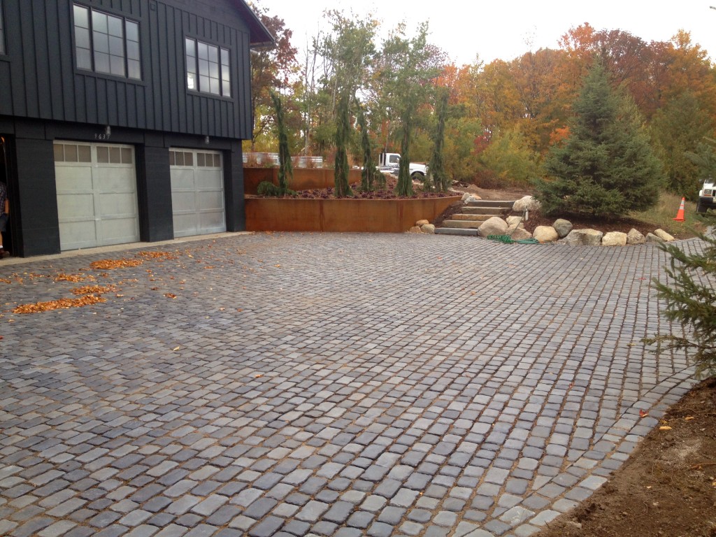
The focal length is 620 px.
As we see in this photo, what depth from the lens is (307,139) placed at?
33.2 m

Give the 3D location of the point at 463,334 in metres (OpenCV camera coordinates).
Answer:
(1.20, 0.76, 7.08)

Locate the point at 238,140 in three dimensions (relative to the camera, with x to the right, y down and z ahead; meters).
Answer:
(-3.82, -4.06, 19.70)

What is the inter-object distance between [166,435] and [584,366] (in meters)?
3.83

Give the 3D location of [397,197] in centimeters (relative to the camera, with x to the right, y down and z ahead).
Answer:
(130, -233, 2030)

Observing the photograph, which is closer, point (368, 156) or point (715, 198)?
point (715, 198)

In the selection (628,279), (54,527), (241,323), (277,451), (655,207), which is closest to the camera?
(54,527)

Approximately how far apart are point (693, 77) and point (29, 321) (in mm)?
42075

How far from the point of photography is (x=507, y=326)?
7.49m

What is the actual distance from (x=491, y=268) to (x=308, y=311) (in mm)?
5189

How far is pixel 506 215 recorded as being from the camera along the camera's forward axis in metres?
19.6

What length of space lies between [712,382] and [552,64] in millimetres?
41537

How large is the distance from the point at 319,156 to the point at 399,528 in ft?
80.5

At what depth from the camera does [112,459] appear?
3.96m

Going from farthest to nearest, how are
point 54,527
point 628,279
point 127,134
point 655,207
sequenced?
point 655,207
point 127,134
point 628,279
point 54,527

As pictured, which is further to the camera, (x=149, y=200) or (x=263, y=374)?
(x=149, y=200)

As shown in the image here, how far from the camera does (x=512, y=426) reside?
4488 millimetres

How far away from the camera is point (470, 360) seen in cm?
608

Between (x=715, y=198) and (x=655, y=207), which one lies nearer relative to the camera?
(x=715, y=198)

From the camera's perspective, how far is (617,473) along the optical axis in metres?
3.73

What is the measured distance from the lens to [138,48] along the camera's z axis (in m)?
15.7

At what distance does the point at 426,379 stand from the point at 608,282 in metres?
6.46

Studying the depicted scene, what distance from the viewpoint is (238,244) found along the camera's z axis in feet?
53.7
